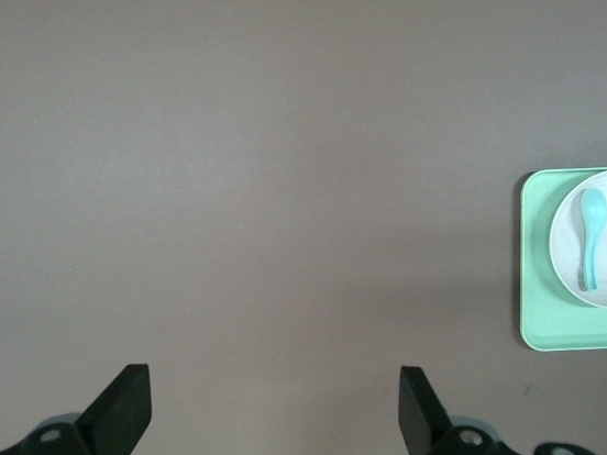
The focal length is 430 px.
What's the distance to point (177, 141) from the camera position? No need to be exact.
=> Along the camera's viewing axis, point (177, 141) is 24 inches out.
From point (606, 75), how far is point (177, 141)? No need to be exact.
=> The segment joining point (606, 75) and point (177, 141) has a length of 24 inches.
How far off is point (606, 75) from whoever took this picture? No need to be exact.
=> The camera is separated from point (606, 75) by 23 inches.
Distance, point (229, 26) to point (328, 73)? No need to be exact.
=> From point (229, 26) to point (328, 73) it is 6 inches.
